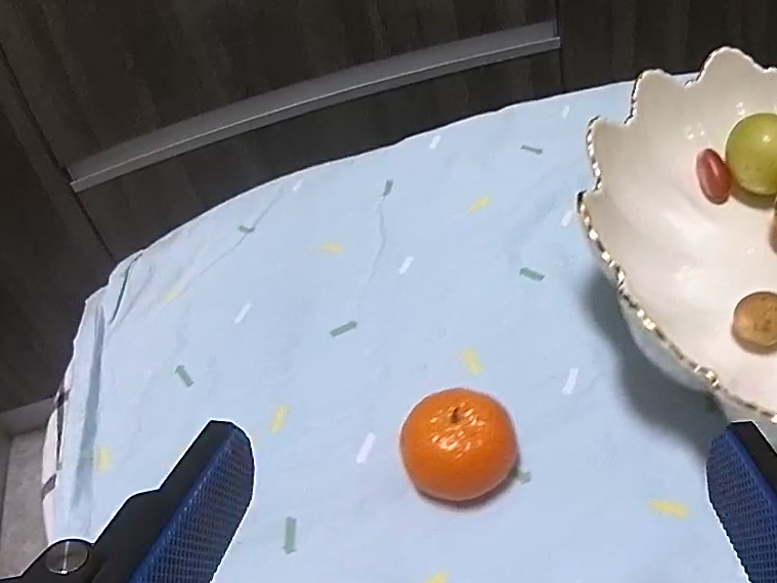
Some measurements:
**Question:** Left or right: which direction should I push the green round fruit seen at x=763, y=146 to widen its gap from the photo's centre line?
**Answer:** right

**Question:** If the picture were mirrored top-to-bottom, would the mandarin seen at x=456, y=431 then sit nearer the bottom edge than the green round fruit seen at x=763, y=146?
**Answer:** no

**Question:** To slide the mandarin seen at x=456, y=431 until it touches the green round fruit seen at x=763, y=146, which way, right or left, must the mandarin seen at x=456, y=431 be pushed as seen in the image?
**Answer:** right

